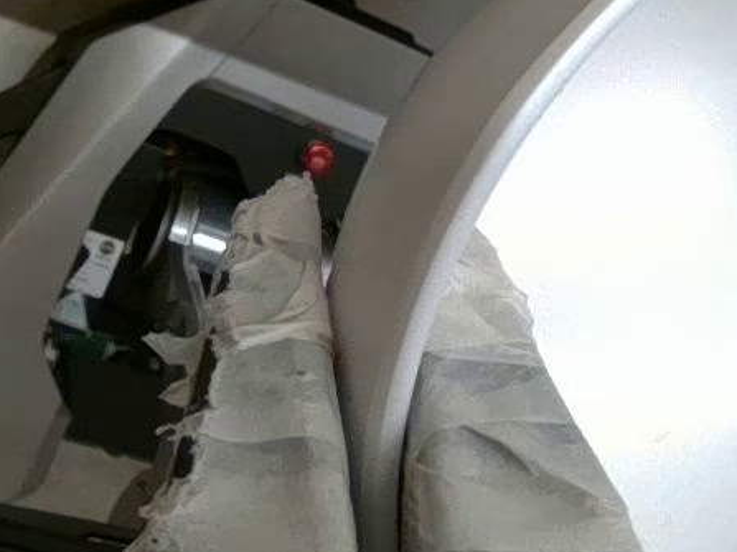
Pixel x=136, y=198 sits 89 centimetres from the camera.
Looking through the camera, pixel x=328, y=28 is about 90 centimetres away.
Looking through the camera, pixel x=360, y=98 is about 92 centimetres away.
In this image, the depth of pixel x=98, y=251 is roughly 90 centimetres.
The depth of pixel x=178, y=73 is 83 centimetres.
Taking depth into account, pixel x=98, y=251 and pixel x=136, y=198 are 6 centimetres apart.
